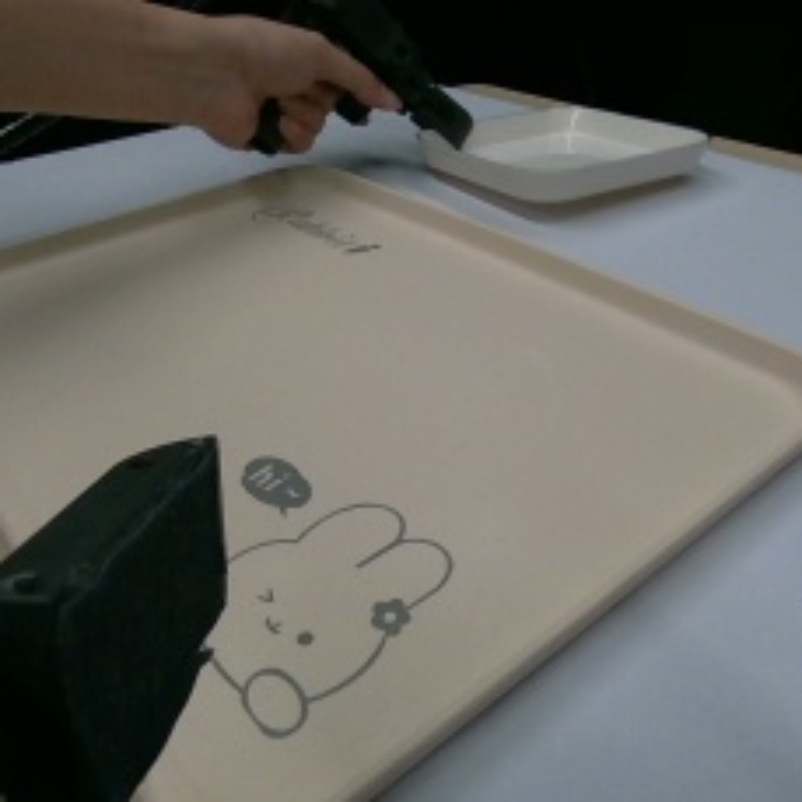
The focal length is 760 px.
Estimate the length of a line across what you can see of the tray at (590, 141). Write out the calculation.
Actual size ≈ 17.2 cm
Edges: (443, 171), (706, 133)
Apparent size = √((706 - 443)² + (171 - 133)²) = 266 px
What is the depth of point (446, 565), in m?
0.226
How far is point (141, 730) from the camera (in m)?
0.076
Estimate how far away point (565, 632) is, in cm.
19.8
